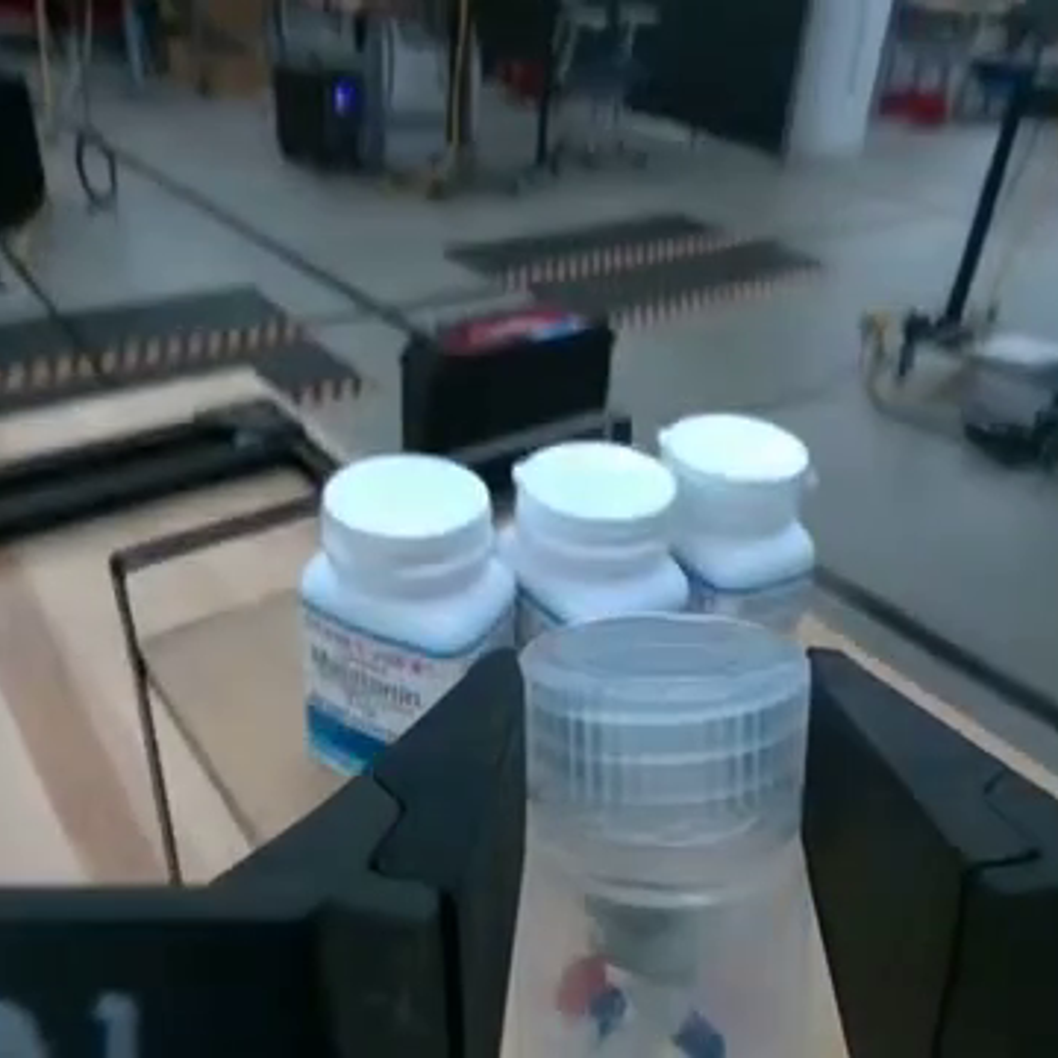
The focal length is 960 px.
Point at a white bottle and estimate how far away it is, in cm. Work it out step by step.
Location: (404, 589)
Edge pixels: (304, 617), (510, 606)
Size in the image = √((510 − 304)² + (617 − 606)²) = 206 px
Real size ≈ 5.1 cm
Depth = focal length × real size / size in the image = 960 × 5.1 / 206 = 23.8 cm
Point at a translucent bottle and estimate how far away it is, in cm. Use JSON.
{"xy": [665, 930], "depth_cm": 10.2}
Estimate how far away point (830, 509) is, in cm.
244.9
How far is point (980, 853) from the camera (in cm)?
6.2
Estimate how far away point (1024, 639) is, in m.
2.041
